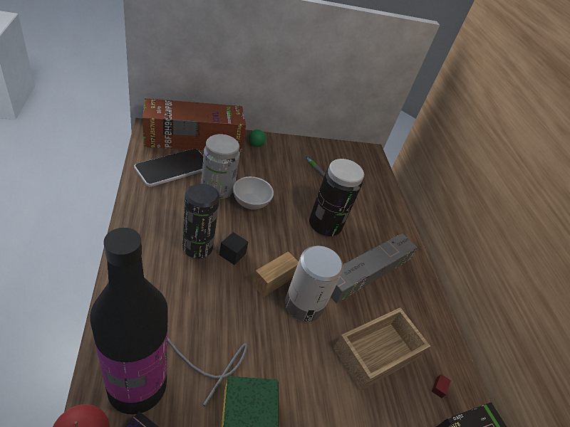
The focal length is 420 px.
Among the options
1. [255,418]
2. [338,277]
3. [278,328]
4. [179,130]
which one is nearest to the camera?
[255,418]

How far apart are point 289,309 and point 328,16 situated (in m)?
0.58

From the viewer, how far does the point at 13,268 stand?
1.68m

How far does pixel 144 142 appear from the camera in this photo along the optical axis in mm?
900

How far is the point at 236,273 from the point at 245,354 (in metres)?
0.15

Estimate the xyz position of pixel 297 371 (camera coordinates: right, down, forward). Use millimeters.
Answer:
(18, 235, 628)

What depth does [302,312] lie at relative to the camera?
667 millimetres

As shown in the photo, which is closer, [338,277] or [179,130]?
[338,277]

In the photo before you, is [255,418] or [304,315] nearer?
[255,418]

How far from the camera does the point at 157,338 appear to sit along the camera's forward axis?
44.0 cm

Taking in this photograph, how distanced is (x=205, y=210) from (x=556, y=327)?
0.56 metres

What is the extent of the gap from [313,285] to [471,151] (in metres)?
0.47

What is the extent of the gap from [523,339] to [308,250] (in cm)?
39.2

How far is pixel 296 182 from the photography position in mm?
930

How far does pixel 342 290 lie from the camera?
0.70 meters

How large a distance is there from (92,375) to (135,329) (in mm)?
219

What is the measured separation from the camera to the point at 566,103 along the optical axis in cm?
64.4

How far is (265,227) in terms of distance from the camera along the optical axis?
2.684ft

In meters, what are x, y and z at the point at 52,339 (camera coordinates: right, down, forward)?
(-0.834, 0.451, 1.520)

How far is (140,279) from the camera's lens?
391mm

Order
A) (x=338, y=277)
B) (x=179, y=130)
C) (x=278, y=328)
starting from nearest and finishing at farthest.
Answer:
(x=338, y=277) → (x=278, y=328) → (x=179, y=130)

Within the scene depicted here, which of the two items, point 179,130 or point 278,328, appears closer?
point 278,328

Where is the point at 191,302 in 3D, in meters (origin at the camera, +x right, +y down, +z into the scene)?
(-0.148, 0.142, 0.672)
